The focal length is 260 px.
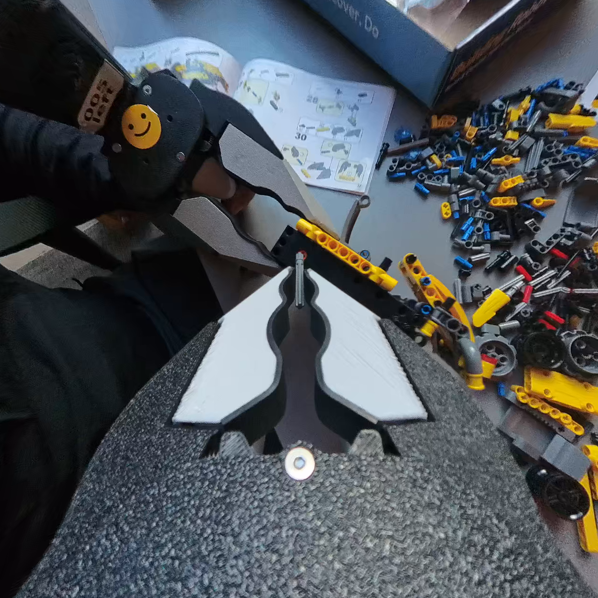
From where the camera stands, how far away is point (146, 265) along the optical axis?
1.287ft

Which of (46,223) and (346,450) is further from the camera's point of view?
(46,223)

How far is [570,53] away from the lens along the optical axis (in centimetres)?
25.4

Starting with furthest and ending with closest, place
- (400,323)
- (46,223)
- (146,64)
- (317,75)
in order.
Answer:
(46,223)
(146,64)
(317,75)
(400,323)

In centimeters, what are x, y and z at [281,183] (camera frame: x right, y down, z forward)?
(-1.1, -7.6, 16.9)

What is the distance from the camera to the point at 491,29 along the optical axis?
0.689 ft

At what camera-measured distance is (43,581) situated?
4.1 centimetres

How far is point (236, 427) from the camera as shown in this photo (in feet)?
0.209

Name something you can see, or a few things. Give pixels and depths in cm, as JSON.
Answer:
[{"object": "blue box", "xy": [377, 32], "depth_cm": 25.0}, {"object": "open instruction booklet", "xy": [314, 123], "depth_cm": 28.5}, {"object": "thin grey axle", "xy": [299, 280], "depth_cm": 14.0}]

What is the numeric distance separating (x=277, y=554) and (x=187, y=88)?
0.215m

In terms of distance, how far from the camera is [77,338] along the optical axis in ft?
0.936

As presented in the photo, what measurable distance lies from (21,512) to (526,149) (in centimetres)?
53.5

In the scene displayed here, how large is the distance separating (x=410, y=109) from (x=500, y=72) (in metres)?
0.095

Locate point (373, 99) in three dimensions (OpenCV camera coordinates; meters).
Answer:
(0.082, -0.217, 0.279)

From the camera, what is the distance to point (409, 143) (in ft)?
0.854

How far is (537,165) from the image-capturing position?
0.790 feet

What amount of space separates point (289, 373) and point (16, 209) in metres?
0.427

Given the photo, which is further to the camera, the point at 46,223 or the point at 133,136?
the point at 46,223
